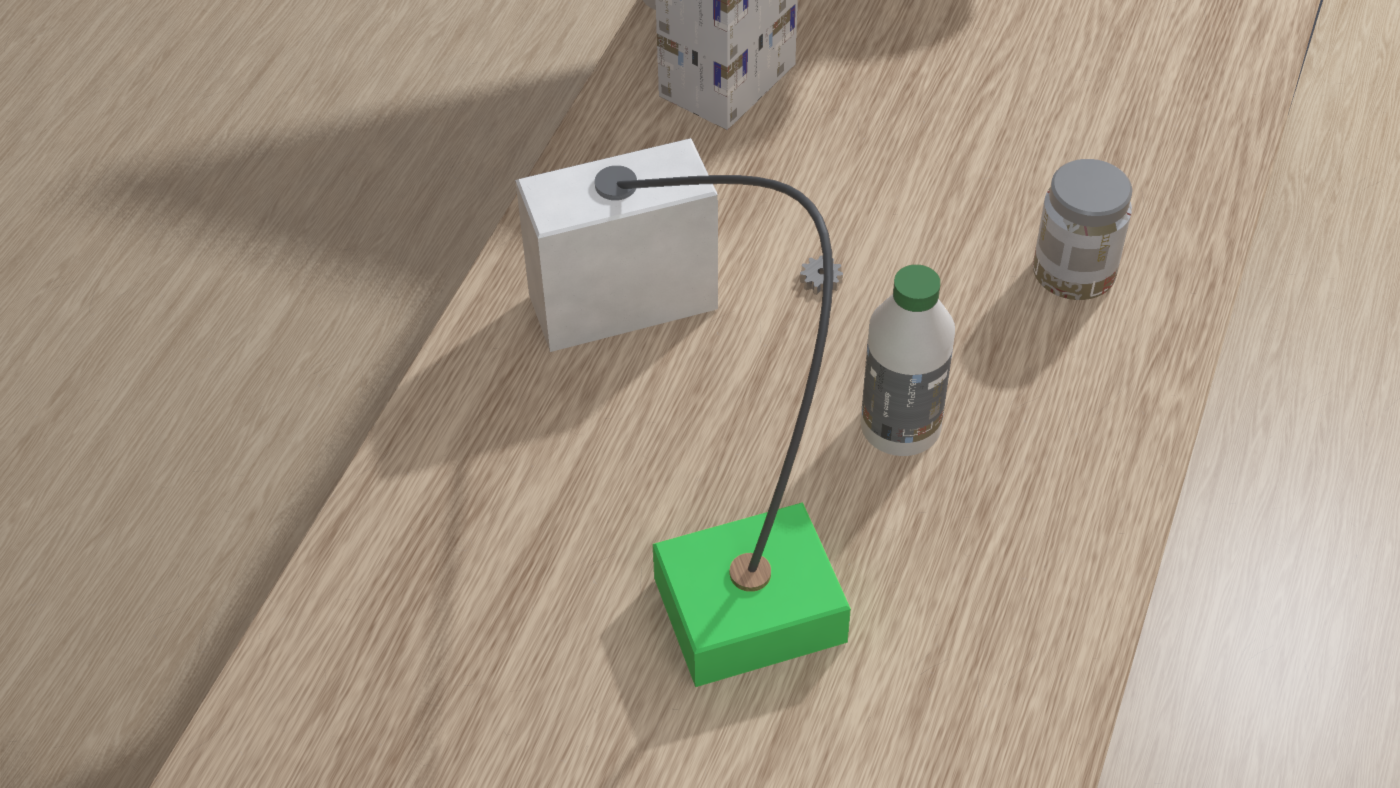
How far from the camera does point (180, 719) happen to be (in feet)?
6.321

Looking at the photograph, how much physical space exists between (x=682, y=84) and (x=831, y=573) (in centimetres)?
49.0

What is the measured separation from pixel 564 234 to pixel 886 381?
241mm

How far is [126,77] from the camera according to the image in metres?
2.523

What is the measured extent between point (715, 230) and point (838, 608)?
0.301 m

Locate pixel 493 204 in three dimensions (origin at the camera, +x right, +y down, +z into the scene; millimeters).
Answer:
(-253, -232, 2371)

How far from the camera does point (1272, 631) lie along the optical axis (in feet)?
6.490

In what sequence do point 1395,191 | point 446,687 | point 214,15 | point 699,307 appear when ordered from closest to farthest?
point 446,687 → point 699,307 → point 1395,191 → point 214,15

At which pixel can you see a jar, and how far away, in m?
[1083,229], 1.378 m

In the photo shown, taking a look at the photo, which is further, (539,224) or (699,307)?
(699,307)

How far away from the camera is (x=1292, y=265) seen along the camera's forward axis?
2.295m

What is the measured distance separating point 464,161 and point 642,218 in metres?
1.127

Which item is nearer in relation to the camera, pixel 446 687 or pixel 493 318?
pixel 446 687

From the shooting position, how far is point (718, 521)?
1.316 m

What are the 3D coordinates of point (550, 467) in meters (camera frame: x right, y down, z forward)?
(-0.104, 0.051, 1.346)

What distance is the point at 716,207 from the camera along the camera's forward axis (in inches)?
53.15

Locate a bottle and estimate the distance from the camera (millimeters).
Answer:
(907,365), 1273 millimeters

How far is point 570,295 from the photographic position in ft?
4.495

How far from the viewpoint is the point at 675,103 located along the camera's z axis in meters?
1.574
